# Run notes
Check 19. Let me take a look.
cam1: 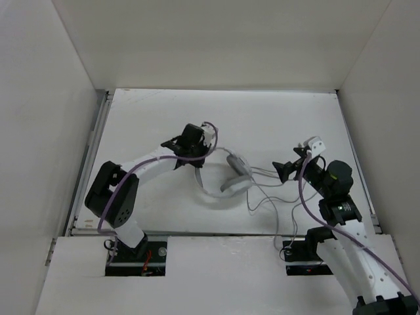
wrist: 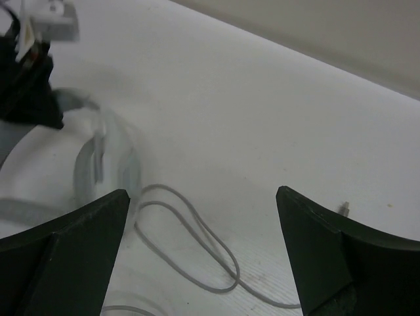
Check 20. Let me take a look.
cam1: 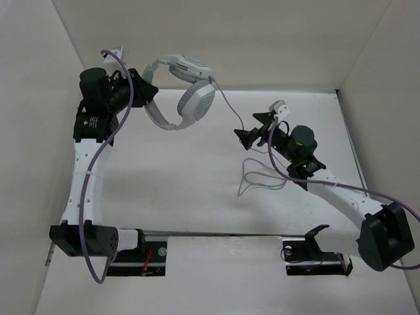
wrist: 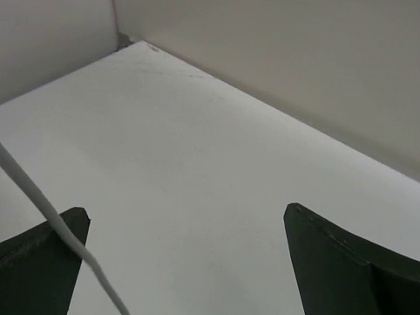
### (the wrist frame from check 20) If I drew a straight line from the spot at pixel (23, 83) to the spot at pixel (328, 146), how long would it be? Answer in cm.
66.5 centimetres.

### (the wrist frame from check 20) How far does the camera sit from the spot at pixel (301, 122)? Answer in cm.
62.4 centimetres.

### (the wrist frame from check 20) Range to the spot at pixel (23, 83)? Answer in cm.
76.7 centimetres.

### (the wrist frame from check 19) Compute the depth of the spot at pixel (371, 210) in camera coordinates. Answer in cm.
37.3 centimetres.

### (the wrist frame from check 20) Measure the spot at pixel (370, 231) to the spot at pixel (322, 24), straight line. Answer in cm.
30.3 centimetres.

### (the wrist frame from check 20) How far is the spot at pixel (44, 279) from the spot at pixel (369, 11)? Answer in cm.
49.9 centimetres.

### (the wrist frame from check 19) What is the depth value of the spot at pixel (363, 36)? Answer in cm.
50.6 centimetres.

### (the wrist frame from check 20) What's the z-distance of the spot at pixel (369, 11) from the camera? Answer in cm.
46.3 centimetres.

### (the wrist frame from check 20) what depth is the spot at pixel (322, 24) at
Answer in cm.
51.7 centimetres.

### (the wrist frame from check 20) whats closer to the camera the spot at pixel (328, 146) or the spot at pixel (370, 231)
The spot at pixel (370, 231).

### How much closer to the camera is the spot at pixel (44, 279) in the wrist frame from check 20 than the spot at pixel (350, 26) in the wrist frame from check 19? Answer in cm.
40.1 centimetres.

